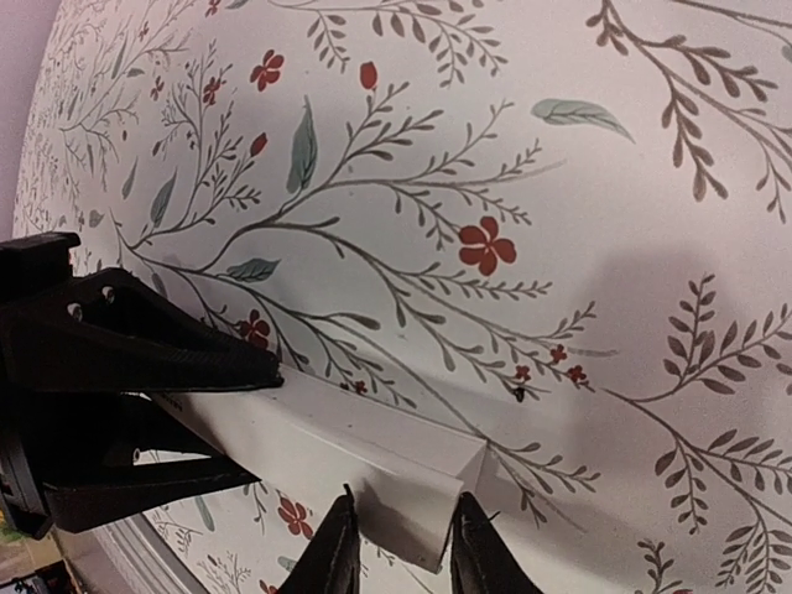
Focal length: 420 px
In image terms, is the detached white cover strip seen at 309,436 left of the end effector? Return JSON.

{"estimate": true}

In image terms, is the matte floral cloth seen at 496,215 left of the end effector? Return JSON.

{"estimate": false}

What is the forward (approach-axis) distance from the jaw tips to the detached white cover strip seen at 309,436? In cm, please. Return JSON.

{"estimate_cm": 1.3}

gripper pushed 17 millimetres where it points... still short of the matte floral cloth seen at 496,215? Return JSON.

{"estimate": true}

